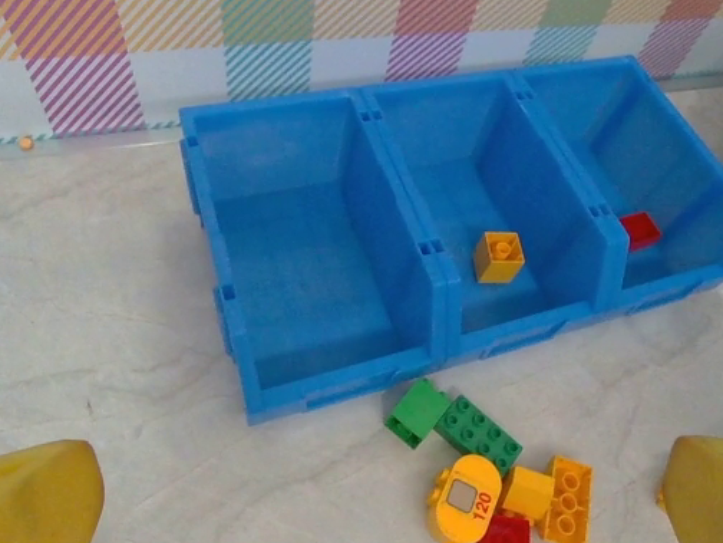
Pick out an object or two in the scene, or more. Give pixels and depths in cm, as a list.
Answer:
- blue tray (356,104): 47.6 cm
- red brick (640,229): 56.6 cm

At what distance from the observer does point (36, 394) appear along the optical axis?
16.94 inches

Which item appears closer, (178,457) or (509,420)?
(178,457)

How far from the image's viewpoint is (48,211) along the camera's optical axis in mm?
511

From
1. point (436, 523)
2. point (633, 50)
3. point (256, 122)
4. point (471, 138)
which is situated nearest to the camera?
point (436, 523)

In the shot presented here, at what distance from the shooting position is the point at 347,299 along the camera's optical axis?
50.3cm

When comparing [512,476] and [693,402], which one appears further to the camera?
[693,402]

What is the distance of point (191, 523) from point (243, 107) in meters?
0.315

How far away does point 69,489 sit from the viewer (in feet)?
0.285

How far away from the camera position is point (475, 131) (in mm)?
570

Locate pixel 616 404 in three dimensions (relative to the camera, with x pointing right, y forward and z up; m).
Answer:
(0.224, 0.490, -0.117)

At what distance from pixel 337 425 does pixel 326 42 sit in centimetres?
37.5

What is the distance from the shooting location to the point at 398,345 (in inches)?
19.15

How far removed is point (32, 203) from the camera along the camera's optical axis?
51.3cm

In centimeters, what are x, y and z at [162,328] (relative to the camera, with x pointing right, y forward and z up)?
(-16.4, 47.0, -4.7)

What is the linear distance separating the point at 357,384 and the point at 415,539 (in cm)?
12.0

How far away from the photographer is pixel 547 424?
1.550 feet

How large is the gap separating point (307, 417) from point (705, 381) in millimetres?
369
